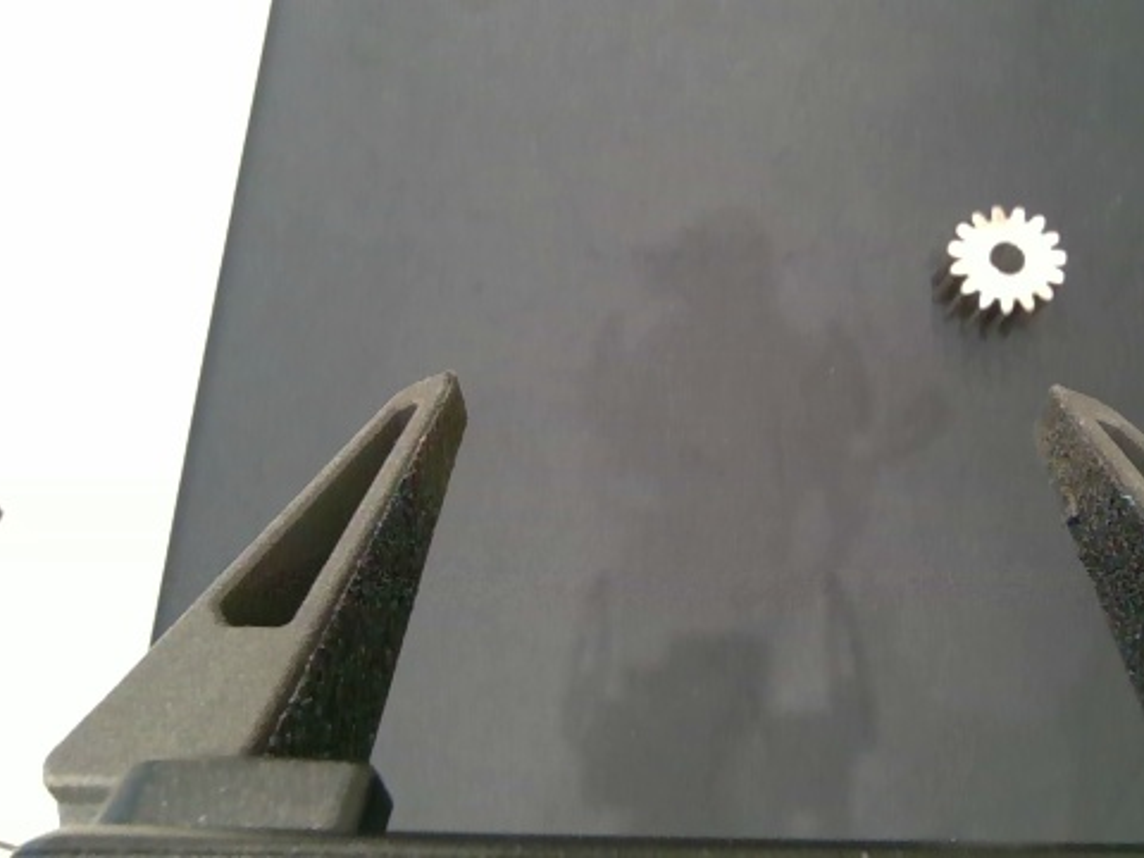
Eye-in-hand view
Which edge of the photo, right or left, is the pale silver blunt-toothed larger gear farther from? left
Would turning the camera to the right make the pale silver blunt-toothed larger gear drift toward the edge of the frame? no
